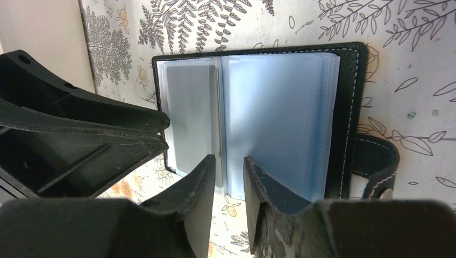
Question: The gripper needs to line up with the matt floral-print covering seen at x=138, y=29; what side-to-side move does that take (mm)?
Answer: 83mm left

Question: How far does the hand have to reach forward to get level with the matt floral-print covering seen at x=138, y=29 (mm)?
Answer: approx. 124mm

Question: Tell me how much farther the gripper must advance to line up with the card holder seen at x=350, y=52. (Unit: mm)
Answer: approx. 13mm

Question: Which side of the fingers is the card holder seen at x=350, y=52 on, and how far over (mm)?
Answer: 56mm right

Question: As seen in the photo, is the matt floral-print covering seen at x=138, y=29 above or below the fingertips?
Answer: above

